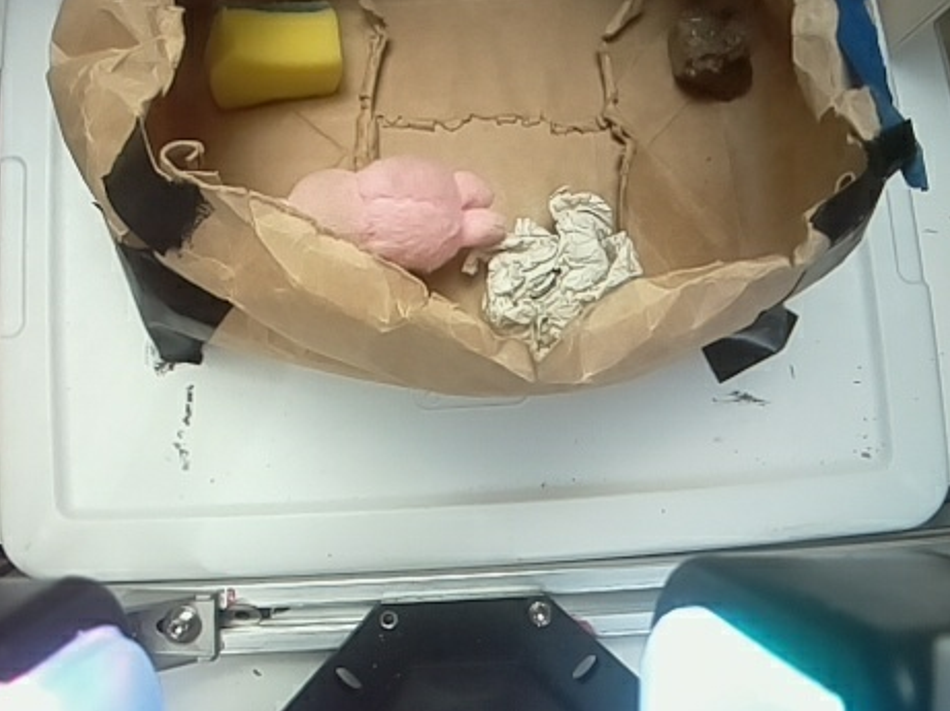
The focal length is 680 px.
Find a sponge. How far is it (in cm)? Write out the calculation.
Pixel: (277, 50)
Edges: (206, 58), (340, 52)
Span in the image = sqrt((340 - 206)^2 + (58 - 52)^2) = 134 px
Actual span: about 5.5 cm
Distance = focal length * actual span / span in the image = 680 * 5.5 / 134 = 27.9 cm
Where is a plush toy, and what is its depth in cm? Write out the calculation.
Pixel: (411, 211)
Edges: (308, 177), (500, 241)
Span in the image = sqrt((500 - 308)^2 + (241 - 177)^2) = 202 px
Actual span: about 7.7 cm
Distance = focal length * actual span / span in the image = 680 * 7.7 / 202 = 25.9 cm
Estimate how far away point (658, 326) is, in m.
0.176
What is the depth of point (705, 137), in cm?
29.1
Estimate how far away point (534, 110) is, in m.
0.293
